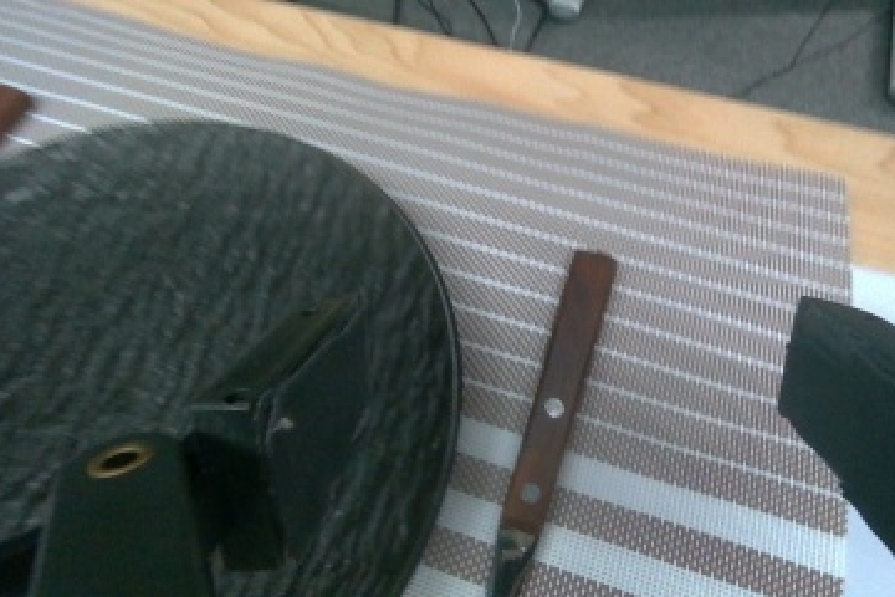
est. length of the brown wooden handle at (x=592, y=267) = 9.5cm
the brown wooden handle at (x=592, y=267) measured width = 1.3cm
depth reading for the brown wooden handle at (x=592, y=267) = 19.4cm
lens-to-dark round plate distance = 19.0cm
